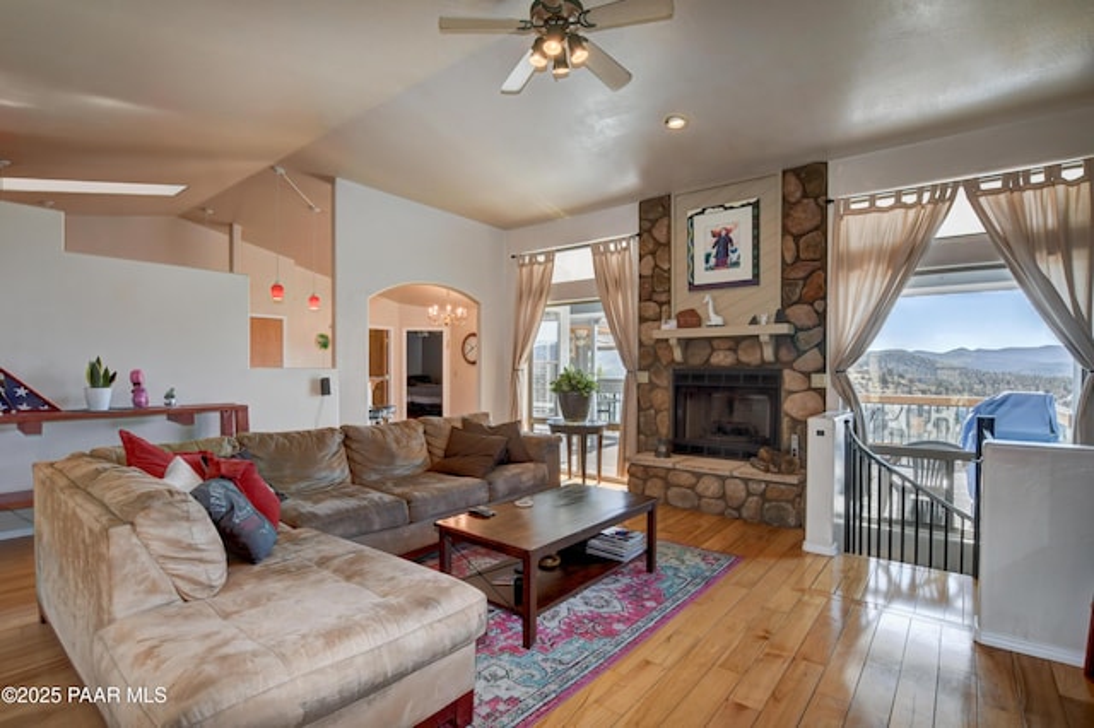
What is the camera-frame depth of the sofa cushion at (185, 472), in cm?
243.6
